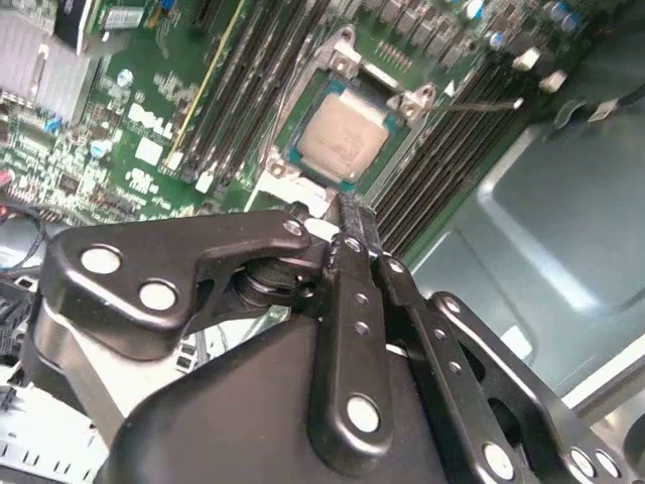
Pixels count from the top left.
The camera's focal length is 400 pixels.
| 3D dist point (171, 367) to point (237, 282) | 4.2 cm |
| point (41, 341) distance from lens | 7.0 cm |
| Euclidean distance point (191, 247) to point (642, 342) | 13.9 cm |
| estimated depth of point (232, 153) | 24.4 cm |
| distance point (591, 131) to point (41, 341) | 24.0 cm |
